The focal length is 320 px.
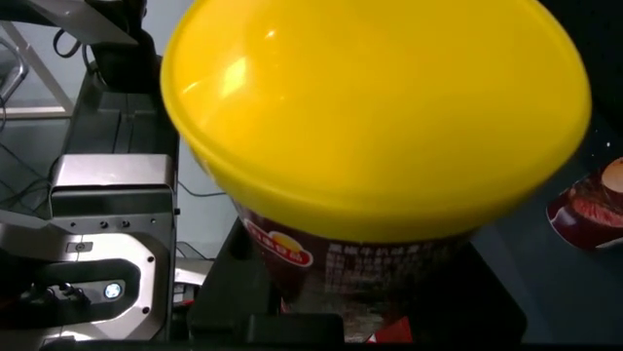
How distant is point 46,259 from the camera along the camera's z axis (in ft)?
1.18

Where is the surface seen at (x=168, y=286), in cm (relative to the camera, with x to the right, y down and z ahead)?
(-16.9, 13.4, 37.8)

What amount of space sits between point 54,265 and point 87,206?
80 mm

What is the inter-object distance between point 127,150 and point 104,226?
10.9cm

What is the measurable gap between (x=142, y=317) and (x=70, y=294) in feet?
0.28

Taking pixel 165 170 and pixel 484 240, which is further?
pixel 165 170

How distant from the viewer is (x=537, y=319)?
270 mm

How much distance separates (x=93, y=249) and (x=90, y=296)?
0.06 m

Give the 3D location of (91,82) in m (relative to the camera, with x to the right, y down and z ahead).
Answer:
(-0.343, -0.143, 0.493)

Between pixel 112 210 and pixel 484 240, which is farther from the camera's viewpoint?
pixel 112 210

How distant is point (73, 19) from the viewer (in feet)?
1.32

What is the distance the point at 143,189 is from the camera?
0.42 m

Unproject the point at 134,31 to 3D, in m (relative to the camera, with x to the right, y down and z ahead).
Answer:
(-0.243, -0.197, 0.437)

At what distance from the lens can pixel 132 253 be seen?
387 millimetres

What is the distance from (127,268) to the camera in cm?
38.1

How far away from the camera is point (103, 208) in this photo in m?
0.42

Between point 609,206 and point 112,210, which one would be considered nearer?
point 609,206

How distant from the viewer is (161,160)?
0.45 metres

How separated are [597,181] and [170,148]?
516 mm

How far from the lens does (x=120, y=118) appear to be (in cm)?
47.6

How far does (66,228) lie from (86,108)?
18.3 centimetres
